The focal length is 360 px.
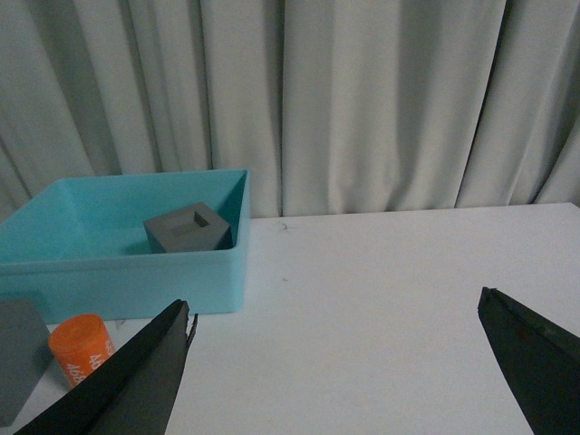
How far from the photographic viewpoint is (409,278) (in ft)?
1.67

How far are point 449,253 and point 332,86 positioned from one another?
308 millimetres

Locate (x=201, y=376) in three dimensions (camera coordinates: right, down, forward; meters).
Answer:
(-0.095, 0.165, 0.383)

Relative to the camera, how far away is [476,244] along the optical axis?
1.884ft

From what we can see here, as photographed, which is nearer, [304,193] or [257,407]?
[257,407]

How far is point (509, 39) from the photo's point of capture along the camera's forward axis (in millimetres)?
506

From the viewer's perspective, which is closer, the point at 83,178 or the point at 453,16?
the point at 453,16

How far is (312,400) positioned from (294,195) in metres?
0.36

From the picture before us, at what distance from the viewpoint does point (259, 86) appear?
0.53 m

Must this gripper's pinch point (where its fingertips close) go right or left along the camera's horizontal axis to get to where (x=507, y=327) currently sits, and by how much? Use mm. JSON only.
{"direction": "right", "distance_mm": 46}

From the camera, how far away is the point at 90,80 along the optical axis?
1.765 ft

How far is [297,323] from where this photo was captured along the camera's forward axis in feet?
1.46

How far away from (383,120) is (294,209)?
0.22 metres

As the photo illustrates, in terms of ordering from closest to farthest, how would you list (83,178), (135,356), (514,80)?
(135,356), (514,80), (83,178)

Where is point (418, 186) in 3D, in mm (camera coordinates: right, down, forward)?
(225, -63, 634)

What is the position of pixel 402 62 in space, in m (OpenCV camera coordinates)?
(0.166, -0.234, 0.529)

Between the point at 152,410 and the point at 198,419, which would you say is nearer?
the point at 152,410

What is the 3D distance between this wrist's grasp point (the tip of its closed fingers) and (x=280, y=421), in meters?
0.29

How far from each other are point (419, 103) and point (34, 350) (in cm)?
59.3

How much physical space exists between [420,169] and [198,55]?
394mm

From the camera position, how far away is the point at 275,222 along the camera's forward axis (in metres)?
0.65

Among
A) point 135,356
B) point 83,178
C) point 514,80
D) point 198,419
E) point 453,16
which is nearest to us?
point 135,356

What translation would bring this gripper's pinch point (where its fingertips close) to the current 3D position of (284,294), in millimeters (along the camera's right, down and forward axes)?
(-16, 75, 387)

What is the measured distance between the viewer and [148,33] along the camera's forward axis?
1.597 feet

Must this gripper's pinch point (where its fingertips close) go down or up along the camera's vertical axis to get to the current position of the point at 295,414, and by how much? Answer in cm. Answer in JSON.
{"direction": "down", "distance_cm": 16.3}

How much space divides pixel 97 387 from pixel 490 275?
547 millimetres

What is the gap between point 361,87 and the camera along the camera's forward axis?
1.767 ft
